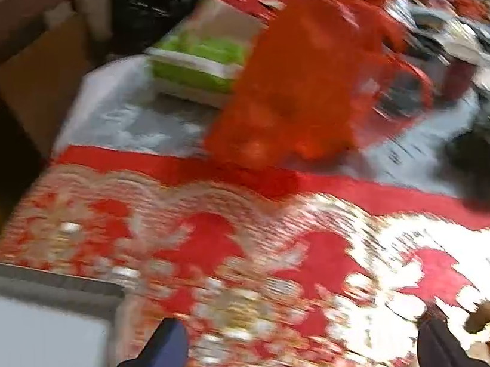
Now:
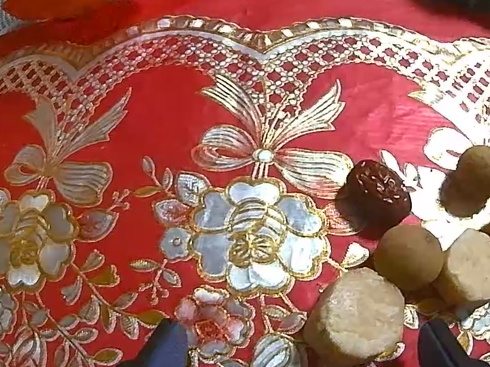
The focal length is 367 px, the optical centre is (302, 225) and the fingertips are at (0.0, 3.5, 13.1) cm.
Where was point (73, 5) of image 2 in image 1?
[253, 162]
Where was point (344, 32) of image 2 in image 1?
[420, 223]
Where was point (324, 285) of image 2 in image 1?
[409, 360]
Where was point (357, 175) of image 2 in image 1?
[426, 310]
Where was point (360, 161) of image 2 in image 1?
[427, 303]
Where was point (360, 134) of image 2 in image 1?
[427, 288]
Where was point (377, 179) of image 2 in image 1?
[435, 312]
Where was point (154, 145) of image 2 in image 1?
[323, 278]
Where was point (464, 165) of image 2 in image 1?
[479, 310]
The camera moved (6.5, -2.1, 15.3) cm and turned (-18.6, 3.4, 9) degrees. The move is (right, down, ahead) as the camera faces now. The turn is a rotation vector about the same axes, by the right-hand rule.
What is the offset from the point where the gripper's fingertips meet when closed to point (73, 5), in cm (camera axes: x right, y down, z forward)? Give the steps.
Same point in image 1: (253, 162)
Lens distortion: too large to triangulate
Depth ≈ 18.0 cm
Right of the camera ≈ -15.6 cm
Down from the camera ≈ -15.0 cm
From the fingertips = (right, down, depth) - fingertips = (-15.6, -15.0, 18.0) - (0.0, 3.5, 13.1) = (-15.6, -18.5, 4.9) cm
Between the fingers? no
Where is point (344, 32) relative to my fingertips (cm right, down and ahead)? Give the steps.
Same point in image 1: (420, 223)
Lens distortion: too large to triangulate
Depth ≈ 19.1 cm
Right of the camera ≈ 2.4 cm
Down from the camera ≈ -11.2 cm
From the fingertips = (right, down, depth) - fingertips = (2.4, -11.2, 19.1) - (0.0, 3.5, 13.1) = (2.4, -14.7, 6.0) cm
Between the fingers? no
